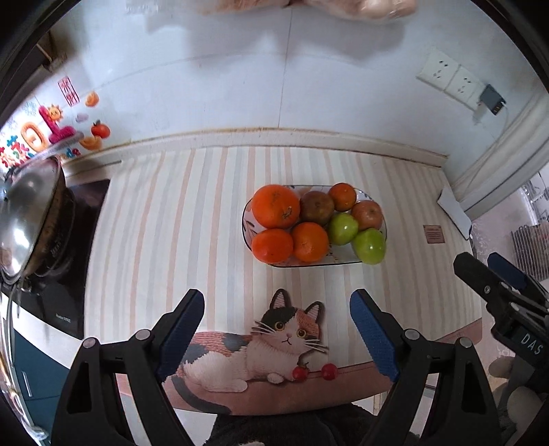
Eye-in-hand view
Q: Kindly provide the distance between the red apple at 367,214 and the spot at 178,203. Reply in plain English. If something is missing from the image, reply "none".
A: I get 360 mm.
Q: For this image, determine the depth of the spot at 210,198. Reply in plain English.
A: 403 mm from the camera.
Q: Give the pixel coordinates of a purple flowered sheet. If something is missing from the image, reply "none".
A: none
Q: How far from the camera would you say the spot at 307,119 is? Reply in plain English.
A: Somewhere near 409 mm.
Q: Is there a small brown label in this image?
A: yes
